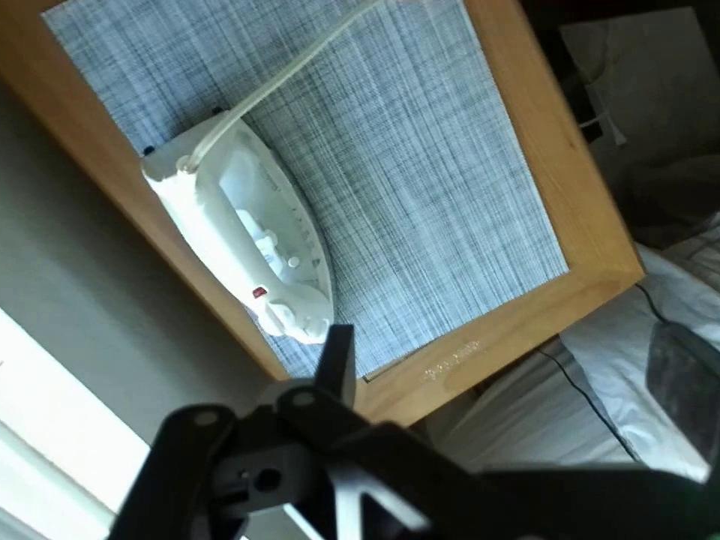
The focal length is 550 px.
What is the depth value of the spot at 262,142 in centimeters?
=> 50.4
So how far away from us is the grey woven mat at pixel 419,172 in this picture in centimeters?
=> 55.3
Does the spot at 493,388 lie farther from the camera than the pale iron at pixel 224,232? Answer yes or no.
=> yes
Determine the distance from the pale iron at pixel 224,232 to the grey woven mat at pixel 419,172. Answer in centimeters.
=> 21.8
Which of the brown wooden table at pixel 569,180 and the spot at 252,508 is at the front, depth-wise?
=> spot at 252,508
